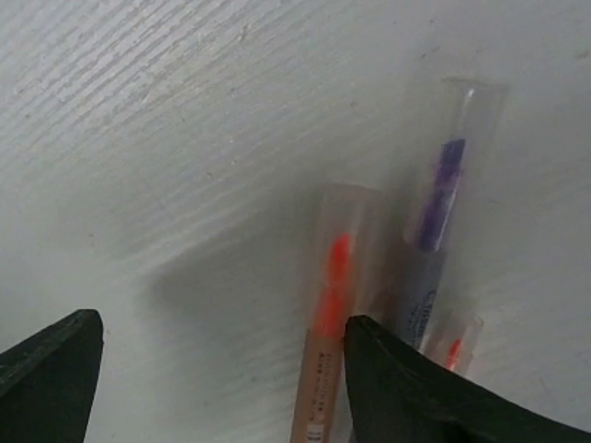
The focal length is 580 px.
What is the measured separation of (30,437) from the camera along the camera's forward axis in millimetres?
95

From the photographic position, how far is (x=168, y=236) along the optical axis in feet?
0.51

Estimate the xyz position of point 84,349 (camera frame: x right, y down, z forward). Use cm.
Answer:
(-4.9, 3.0, 12.9)

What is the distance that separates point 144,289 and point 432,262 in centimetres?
8.0

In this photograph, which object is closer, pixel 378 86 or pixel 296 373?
pixel 378 86

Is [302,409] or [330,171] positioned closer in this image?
[330,171]

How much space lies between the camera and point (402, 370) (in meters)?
0.10

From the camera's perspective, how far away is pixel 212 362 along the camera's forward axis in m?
0.17

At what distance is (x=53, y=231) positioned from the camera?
16.0 cm

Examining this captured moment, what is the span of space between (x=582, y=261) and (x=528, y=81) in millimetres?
46

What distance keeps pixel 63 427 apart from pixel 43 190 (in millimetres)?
71

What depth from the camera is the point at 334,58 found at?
0.14 metres

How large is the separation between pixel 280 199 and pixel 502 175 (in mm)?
53

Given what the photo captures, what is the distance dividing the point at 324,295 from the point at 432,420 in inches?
2.99

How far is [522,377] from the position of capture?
0.16 meters

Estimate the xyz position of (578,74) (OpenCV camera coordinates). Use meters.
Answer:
(0.061, -0.031, 0.131)

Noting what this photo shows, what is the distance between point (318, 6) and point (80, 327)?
0.09 meters

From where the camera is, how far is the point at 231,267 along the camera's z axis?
15.7 cm

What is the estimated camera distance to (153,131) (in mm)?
147

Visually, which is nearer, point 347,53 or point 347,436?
point 347,53

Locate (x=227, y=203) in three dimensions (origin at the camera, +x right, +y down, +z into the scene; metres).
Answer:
(-0.018, -0.005, 0.151)
